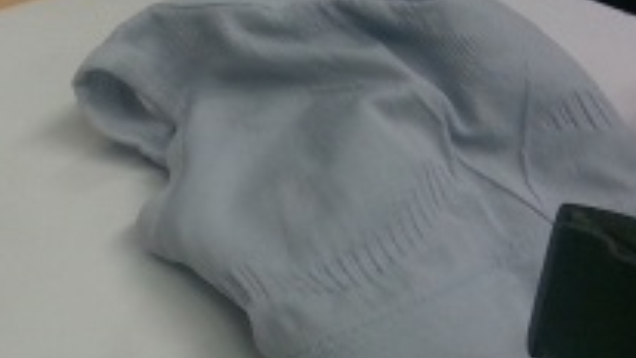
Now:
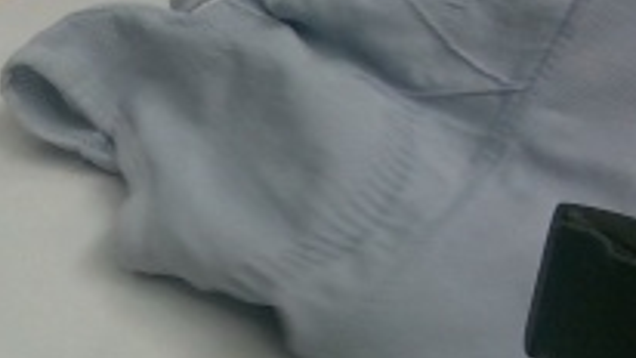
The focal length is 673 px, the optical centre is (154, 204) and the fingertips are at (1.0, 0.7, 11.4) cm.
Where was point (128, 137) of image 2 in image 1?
[186, 135]
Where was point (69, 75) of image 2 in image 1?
[144, 70]
